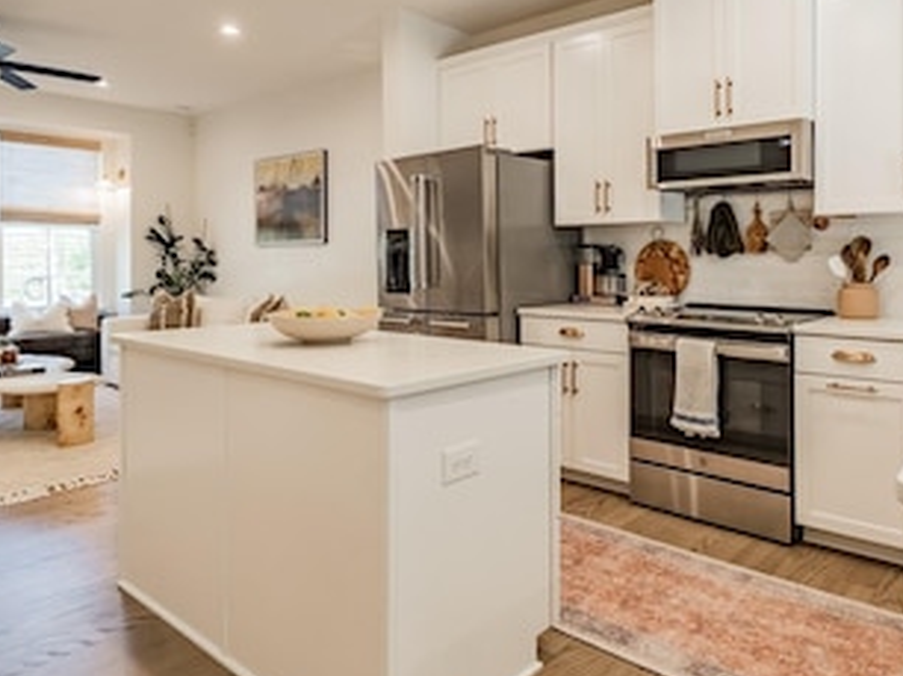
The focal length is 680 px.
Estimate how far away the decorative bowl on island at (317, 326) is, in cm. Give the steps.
Opposite edges: (269, 324), (378, 324)
True size: about 34.3 cm
Apparent size = 378 - 269 = 109 px
Depth = focal length * true size / apparent size = 680 * 34.3 / 109 = 214.0 cm
